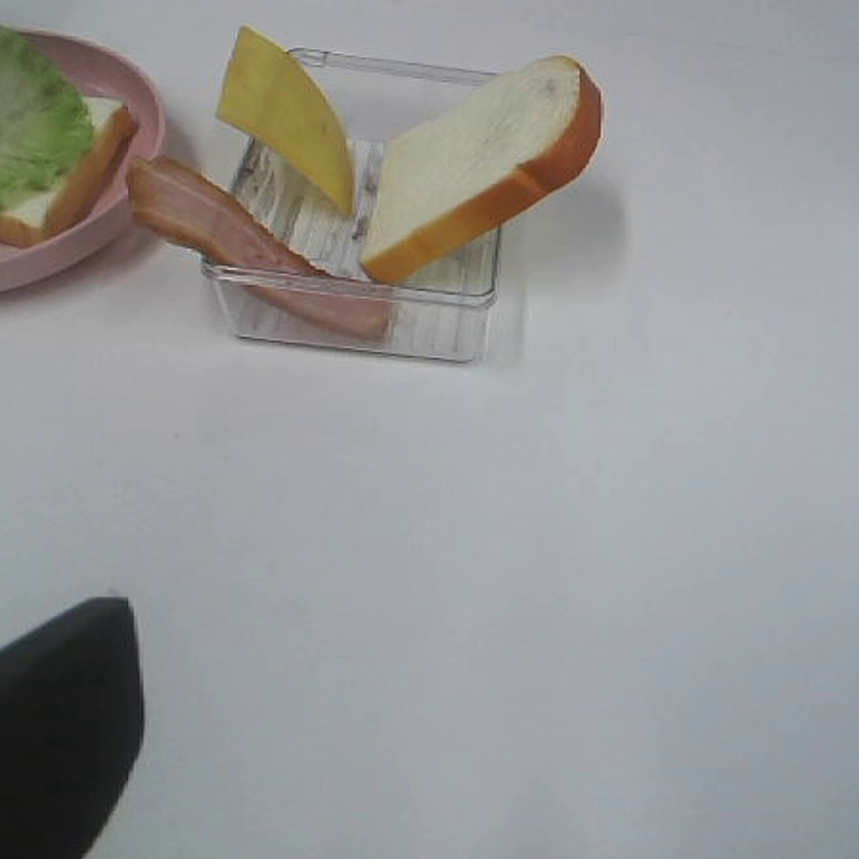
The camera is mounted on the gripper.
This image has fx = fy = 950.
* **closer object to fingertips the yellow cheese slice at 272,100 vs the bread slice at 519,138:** bread slice
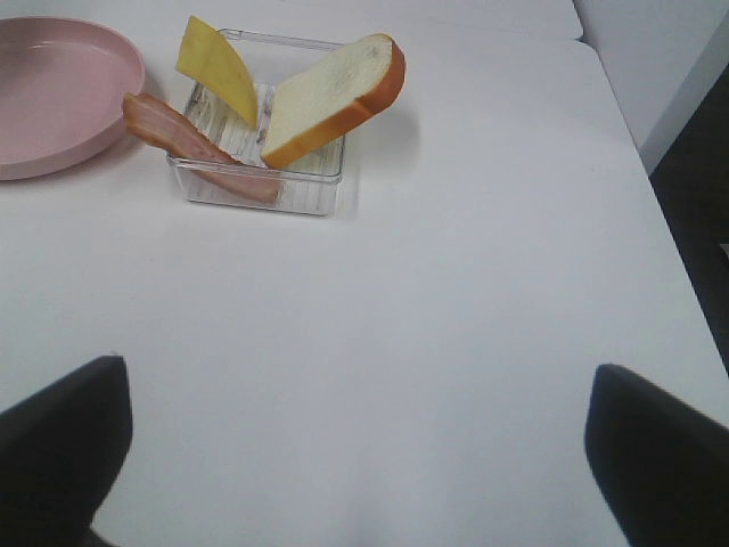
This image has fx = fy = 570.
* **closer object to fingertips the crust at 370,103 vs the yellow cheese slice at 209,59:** crust
